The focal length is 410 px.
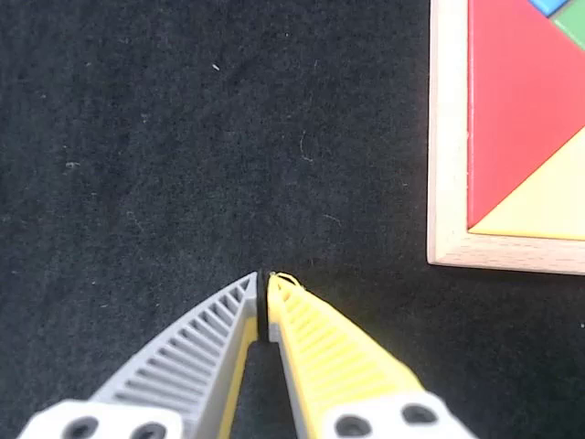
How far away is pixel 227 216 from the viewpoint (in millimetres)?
140

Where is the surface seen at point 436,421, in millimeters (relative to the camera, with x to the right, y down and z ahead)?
(26, 35, 71)

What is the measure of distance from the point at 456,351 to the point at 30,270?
142mm

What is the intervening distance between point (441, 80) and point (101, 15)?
12.2cm

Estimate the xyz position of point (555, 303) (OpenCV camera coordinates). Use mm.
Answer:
(87, 28, 133)

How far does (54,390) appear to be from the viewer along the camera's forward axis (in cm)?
13.6

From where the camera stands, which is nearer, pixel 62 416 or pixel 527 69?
pixel 62 416

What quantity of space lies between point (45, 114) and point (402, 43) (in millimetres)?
127

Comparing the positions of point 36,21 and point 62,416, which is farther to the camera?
point 36,21

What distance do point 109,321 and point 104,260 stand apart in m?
0.020

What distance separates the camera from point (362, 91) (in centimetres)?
14.3

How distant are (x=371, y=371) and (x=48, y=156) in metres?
0.127

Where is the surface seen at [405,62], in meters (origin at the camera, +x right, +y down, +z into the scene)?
(0.042, -0.052, 0.143)

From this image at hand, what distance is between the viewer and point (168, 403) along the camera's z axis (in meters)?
0.078

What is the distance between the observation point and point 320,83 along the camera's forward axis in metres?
0.144

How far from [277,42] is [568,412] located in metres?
0.153

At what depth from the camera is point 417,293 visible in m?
0.135

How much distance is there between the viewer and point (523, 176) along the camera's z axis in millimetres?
132

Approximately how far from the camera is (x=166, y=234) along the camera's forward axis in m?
0.140

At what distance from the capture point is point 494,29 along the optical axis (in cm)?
13.5

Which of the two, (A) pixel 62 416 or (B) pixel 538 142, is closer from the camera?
(A) pixel 62 416
